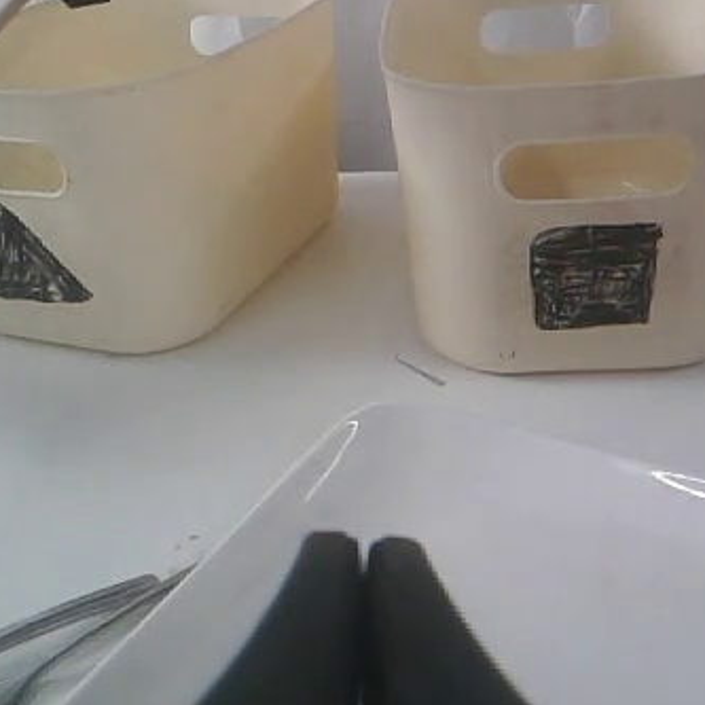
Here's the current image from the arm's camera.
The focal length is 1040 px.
[request] sideways and vertical correction to aim the gripper at the large white plate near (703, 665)?
[reply] right 4.4 in, down 5.8 in
[request] In the direction the gripper is pointing, how far off is the large white plate?
[reply] ~6.9 in
